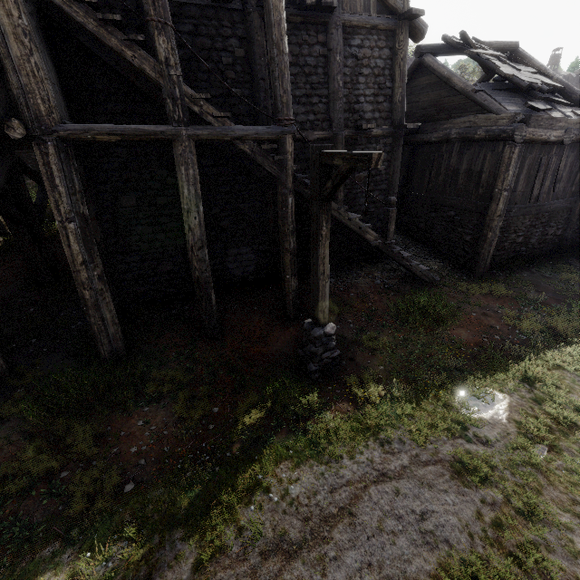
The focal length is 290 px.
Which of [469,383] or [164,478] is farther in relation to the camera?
[469,383]

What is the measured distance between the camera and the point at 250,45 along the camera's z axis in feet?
25.1

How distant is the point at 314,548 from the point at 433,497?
1.89 m

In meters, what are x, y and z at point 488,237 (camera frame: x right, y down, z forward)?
(7.26, -1.90, 10.59)

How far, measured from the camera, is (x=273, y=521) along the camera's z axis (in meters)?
4.00

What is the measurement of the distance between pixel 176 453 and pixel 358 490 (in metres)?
3.09

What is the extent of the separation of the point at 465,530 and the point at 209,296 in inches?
255

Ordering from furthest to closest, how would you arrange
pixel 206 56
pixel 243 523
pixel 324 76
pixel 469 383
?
pixel 324 76 > pixel 206 56 > pixel 469 383 > pixel 243 523

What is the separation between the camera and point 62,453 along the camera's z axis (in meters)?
4.76

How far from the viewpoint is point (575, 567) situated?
11.8 ft

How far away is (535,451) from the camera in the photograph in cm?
492

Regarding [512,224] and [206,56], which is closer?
[206,56]

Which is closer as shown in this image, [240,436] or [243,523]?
[243,523]

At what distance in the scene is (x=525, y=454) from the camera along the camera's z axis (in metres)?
4.85

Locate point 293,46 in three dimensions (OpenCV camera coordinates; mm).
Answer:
(89, -6791, 8094)

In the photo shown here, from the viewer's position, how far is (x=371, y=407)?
574 centimetres

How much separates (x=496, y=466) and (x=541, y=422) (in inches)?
57.4

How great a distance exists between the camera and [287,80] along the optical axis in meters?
6.32

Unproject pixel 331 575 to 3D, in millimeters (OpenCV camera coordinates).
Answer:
(500, 3455, 3516)

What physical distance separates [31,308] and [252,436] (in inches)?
321

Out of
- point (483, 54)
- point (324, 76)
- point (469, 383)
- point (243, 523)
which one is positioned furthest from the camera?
point (483, 54)

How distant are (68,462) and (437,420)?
655 cm

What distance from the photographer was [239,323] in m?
8.60
